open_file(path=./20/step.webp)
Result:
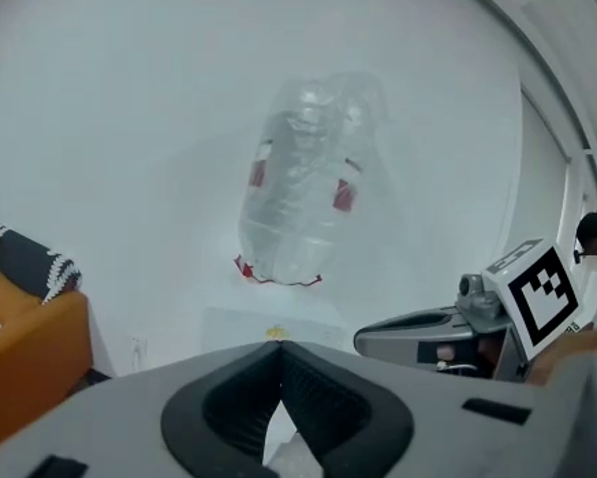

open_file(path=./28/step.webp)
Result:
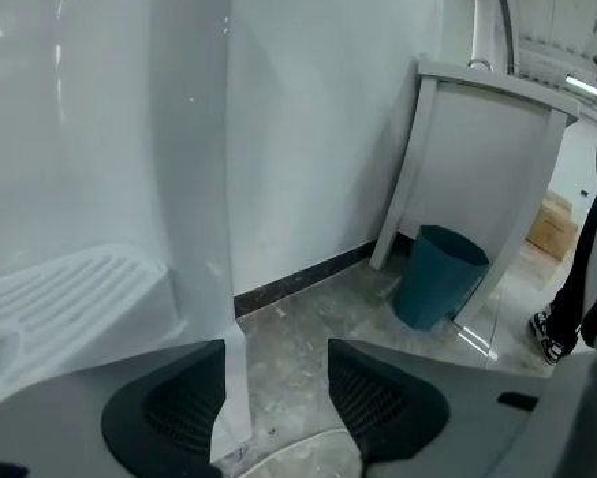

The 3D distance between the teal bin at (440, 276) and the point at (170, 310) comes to 61.5 cm.
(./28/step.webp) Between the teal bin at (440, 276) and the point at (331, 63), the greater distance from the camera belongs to the teal bin at (440, 276).
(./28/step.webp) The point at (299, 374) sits 44.1 cm from the camera.
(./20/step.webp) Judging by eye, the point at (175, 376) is 6.2 cm from the camera.
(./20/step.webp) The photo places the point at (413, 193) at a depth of 69.6 cm.
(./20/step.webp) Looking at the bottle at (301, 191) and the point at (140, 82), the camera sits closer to the bottle at (301, 191).
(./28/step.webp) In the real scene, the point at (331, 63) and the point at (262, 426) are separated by 77.3 cm, point to point.
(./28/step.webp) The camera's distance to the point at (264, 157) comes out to 38.4 cm.
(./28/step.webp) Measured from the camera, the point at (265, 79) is 30.8 cm away.
